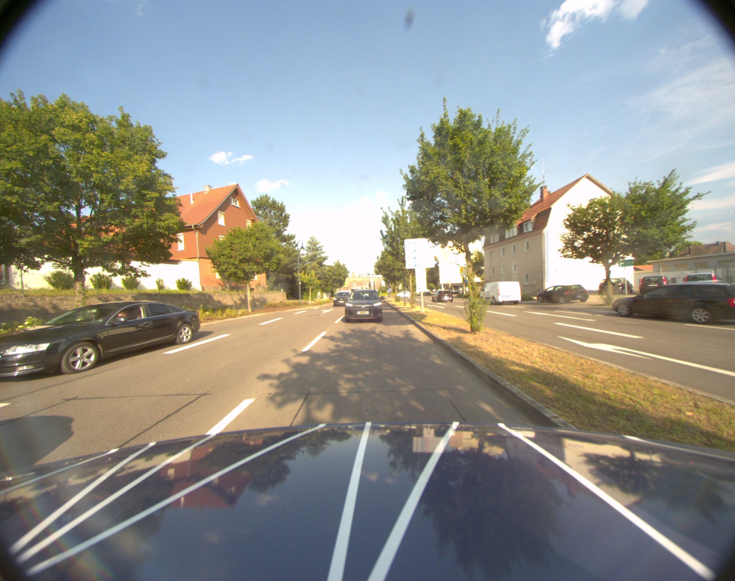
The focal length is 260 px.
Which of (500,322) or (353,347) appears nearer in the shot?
(353,347)

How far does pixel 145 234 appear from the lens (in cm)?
1141

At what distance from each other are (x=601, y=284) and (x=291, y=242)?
36250mm

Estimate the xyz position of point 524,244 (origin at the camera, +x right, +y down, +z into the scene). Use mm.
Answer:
(18055, -5693, 29905)

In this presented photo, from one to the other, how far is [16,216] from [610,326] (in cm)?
2154

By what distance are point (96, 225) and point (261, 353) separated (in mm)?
8623

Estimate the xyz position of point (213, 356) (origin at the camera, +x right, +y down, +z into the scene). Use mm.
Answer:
(-4322, 1742, 7164)

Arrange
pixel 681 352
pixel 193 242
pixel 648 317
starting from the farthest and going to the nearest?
pixel 193 242
pixel 648 317
pixel 681 352

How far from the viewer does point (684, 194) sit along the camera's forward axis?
13.6 m

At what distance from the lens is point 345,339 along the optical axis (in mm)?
9025

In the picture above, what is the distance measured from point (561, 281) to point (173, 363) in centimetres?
3207

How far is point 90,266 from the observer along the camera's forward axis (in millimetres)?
10191

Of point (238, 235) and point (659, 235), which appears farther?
point (238, 235)

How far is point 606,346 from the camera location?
6.77 m

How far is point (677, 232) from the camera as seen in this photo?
531 inches

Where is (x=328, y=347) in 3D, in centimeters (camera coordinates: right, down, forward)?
(-121, 162, 779)

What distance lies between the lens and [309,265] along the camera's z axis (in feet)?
151

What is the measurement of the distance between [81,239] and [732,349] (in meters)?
20.2

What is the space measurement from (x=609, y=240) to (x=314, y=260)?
3895 cm

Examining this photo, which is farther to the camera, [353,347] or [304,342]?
[304,342]

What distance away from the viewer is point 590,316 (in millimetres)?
12758

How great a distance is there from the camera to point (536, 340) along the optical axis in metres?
7.55

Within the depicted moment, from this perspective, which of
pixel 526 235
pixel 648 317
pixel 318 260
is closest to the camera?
pixel 648 317
